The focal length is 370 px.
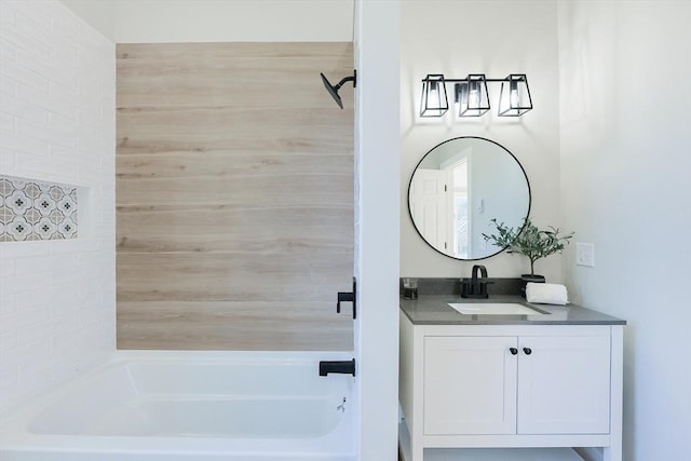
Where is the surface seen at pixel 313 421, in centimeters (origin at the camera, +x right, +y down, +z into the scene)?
(-17, 104, 202)

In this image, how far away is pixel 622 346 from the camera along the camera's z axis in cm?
163

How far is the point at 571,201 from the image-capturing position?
2131 millimetres

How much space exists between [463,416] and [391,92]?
137cm

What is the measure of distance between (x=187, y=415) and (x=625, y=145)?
2612 mm

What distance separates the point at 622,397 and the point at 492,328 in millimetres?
667

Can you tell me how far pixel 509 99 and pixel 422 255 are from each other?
1050 millimetres

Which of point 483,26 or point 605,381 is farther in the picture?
point 483,26

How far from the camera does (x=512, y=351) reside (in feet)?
5.27

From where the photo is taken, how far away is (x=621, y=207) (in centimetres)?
174

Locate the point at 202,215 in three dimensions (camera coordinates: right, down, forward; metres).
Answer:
(-0.85, -0.09, 2.20)

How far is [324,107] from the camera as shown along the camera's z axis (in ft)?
7.19

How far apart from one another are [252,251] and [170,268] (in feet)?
1.64

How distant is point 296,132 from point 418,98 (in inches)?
29.8

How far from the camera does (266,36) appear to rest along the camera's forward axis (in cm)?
220

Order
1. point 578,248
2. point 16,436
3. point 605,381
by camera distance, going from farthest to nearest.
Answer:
point 578,248, point 605,381, point 16,436

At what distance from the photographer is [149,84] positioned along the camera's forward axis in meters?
2.19

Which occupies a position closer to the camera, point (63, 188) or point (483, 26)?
point (63, 188)

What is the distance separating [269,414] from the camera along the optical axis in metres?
2.05

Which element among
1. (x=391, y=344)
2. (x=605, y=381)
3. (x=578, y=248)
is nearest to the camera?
(x=391, y=344)

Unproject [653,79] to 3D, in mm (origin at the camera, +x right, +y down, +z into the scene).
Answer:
(1294, -635, 1562)

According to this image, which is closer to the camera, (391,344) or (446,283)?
(391,344)

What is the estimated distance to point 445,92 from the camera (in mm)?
2180
